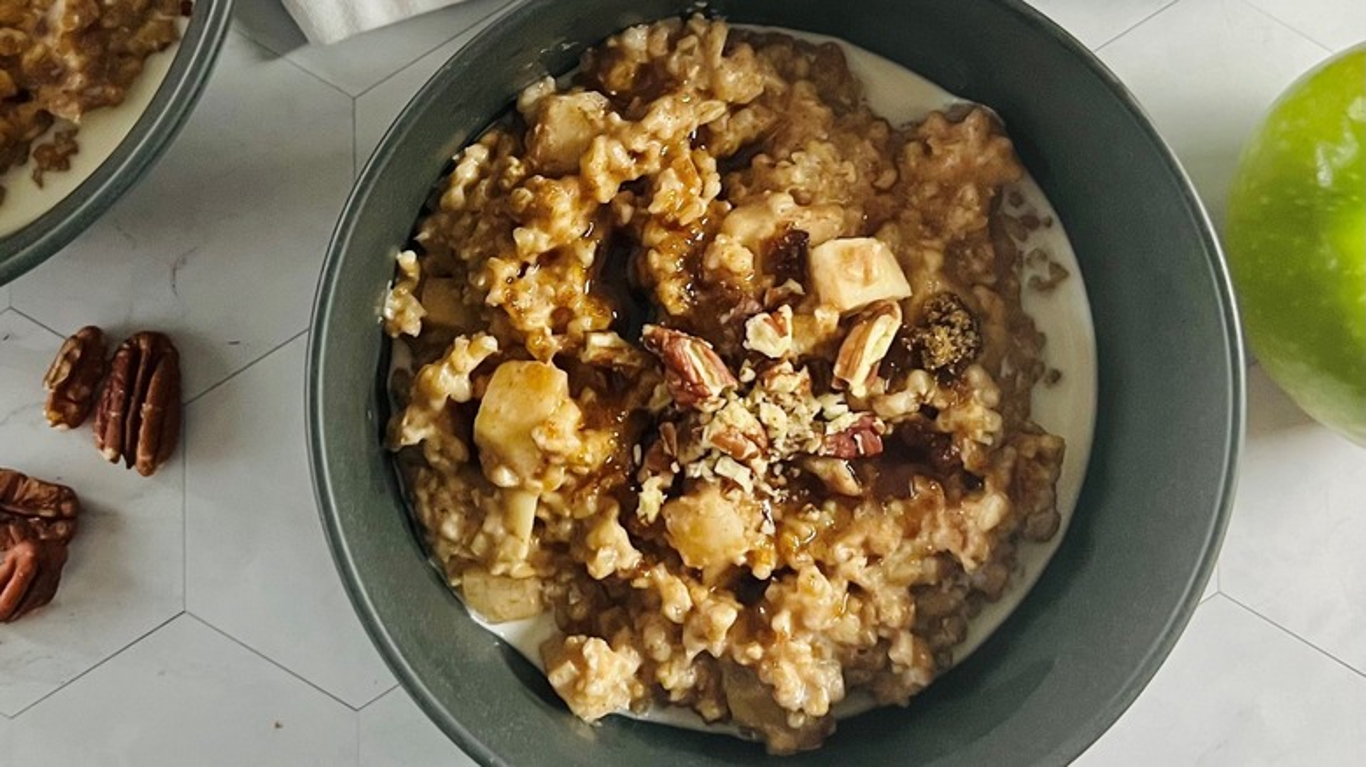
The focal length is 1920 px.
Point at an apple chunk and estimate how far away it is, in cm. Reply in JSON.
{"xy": [522, 422], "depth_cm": 34.6}
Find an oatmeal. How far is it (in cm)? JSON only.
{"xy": [725, 380], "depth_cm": 34.9}
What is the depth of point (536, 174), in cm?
35.7
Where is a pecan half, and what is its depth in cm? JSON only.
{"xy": [140, 403], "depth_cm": 38.3}
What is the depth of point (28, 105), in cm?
35.7
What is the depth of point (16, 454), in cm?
39.2
